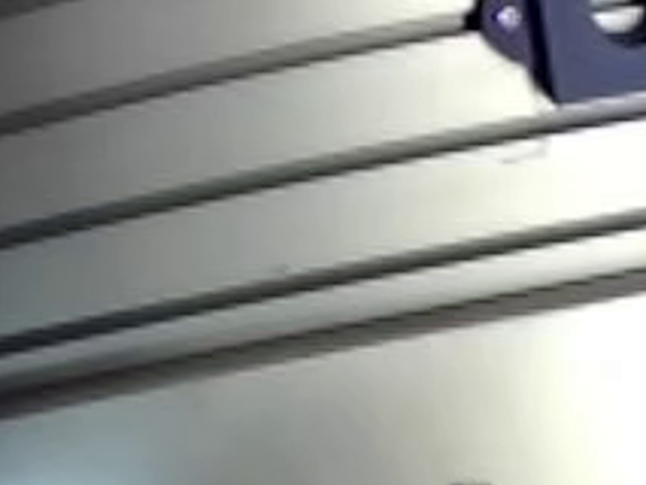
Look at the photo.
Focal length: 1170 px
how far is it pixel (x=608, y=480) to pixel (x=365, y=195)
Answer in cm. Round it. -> 18
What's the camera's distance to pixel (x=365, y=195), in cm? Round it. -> 50
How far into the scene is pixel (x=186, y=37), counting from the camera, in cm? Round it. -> 48
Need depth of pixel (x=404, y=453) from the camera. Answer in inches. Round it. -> 21
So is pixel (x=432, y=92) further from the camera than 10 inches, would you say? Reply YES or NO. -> YES
